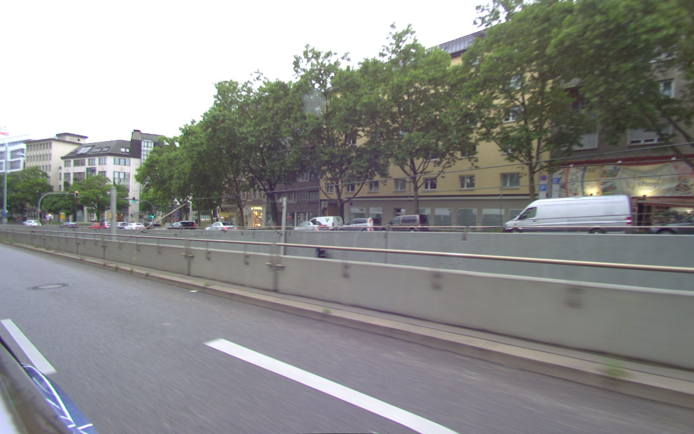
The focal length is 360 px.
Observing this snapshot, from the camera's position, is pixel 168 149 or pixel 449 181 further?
pixel 168 149

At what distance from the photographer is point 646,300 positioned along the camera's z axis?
9882 millimetres

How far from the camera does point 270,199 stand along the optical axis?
46861 millimetres

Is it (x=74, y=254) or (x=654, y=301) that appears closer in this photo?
(x=654, y=301)

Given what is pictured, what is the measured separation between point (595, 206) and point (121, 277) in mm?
23017

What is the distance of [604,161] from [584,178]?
1.71 m

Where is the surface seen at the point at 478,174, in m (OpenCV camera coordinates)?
(12.84, -3.72, 33.84)

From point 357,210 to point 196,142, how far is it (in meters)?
21.0

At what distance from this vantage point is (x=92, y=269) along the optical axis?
11996mm

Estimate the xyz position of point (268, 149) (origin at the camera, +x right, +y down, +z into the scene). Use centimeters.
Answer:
(-810, -704, 3972)

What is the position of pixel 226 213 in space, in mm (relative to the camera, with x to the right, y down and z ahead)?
(-21086, -377, 66216)

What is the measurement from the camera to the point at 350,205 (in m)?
37.5

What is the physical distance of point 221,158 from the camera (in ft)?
154

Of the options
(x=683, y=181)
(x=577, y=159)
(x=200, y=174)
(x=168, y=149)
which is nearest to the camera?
(x=683, y=181)

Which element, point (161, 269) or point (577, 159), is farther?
point (577, 159)

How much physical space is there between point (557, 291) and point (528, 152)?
17.5 m

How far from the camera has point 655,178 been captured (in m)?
25.2

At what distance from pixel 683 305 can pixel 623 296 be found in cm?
124

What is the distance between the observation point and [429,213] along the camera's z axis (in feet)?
123

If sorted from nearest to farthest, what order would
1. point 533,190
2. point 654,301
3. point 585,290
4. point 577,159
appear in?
point 654,301
point 585,290
point 577,159
point 533,190

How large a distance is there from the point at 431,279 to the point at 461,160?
23.5m

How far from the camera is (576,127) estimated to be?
24771 millimetres

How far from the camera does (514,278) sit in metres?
12.2
